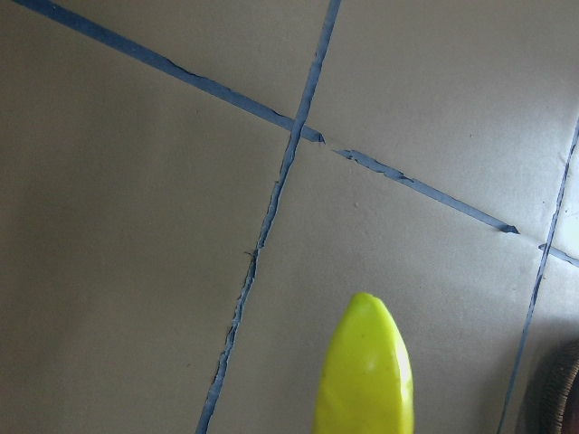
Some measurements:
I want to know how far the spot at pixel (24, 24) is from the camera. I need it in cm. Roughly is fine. 25cm
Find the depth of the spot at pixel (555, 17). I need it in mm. 511mm
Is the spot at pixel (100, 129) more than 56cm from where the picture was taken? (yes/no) no
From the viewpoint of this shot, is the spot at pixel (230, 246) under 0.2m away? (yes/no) no
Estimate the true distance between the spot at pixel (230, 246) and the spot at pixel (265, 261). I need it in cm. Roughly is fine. 3cm
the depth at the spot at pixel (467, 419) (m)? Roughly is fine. 0.50m
